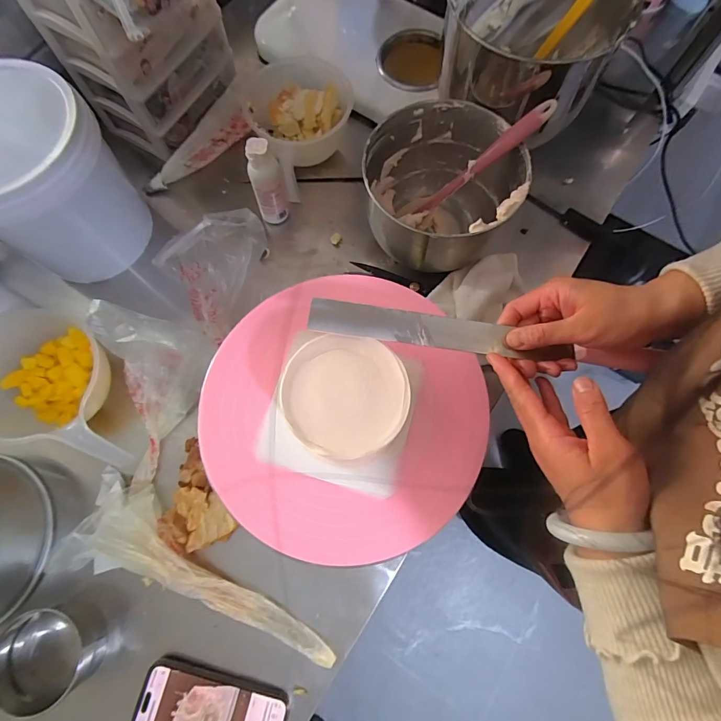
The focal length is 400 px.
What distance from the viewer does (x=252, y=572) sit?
474 mm

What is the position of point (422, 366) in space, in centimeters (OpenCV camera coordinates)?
(6.4, 0.6, 40.8)

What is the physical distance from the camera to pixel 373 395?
33.7 centimetres

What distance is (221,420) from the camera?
40.4 centimetres

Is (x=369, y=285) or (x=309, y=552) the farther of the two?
(x=369, y=285)

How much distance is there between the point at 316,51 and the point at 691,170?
2.931 ft

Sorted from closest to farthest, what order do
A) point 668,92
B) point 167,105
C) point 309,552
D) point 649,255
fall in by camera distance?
point 309,552 → point 167,105 → point 668,92 → point 649,255

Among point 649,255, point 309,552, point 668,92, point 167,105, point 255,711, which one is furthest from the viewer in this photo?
point 649,255

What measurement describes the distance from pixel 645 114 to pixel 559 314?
1.840 feet

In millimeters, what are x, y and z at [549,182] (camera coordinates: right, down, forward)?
(420, -397, 887)

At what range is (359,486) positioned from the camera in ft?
1.272

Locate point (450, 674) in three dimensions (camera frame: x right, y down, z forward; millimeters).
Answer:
(239, 830, 1053)

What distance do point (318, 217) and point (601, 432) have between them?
0.497 m

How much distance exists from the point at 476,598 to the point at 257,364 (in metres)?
1.040

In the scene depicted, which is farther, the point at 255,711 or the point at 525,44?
the point at 525,44

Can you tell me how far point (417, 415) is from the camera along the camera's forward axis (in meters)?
0.402

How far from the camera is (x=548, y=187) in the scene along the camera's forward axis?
35.40 inches

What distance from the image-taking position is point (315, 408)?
1.099 ft

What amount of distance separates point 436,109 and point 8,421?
2.211ft

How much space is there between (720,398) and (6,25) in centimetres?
91.2

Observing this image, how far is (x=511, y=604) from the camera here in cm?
110.0

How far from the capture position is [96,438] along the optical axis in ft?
1.493

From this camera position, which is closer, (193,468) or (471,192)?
(193,468)
